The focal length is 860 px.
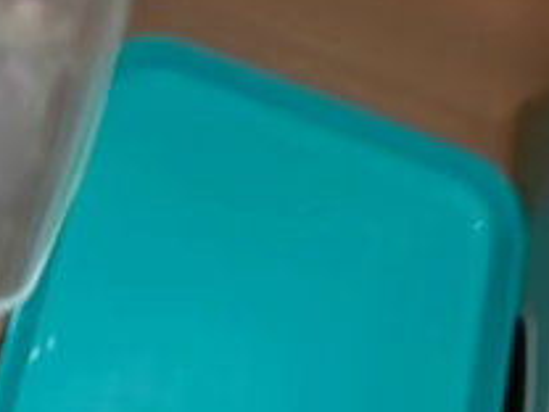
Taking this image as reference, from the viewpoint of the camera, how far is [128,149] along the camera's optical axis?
51.0cm

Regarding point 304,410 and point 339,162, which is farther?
point 339,162

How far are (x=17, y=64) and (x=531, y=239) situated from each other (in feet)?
1.118

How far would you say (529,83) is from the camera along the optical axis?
2.125 ft

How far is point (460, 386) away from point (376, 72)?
216mm

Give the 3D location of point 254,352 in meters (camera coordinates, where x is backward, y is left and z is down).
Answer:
(-0.502, 0.012, 0.087)

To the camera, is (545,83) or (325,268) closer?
(325,268)

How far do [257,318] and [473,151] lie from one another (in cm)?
20.5

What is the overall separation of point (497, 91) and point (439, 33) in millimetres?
58

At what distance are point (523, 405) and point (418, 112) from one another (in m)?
0.206

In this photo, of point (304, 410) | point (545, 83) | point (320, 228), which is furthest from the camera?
point (545, 83)

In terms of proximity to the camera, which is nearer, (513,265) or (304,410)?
(304,410)

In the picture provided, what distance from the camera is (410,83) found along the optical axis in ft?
1.992

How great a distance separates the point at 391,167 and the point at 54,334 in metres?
0.247

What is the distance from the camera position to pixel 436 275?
1.855ft

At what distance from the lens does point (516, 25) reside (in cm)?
66.0

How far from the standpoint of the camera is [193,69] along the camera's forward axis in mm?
535

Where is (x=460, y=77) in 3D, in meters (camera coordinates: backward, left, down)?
(-0.626, -0.127, -0.087)

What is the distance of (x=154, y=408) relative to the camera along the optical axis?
1.541ft

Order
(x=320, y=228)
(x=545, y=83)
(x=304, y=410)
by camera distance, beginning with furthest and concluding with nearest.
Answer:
1. (x=545, y=83)
2. (x=320, y=228)
3. (x=304, y=410)

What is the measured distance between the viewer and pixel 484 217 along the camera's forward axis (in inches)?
23.28

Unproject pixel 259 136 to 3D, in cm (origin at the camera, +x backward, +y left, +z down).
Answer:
(-54.6, 1.0, -4.2)

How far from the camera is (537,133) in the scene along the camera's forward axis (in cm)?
60.8
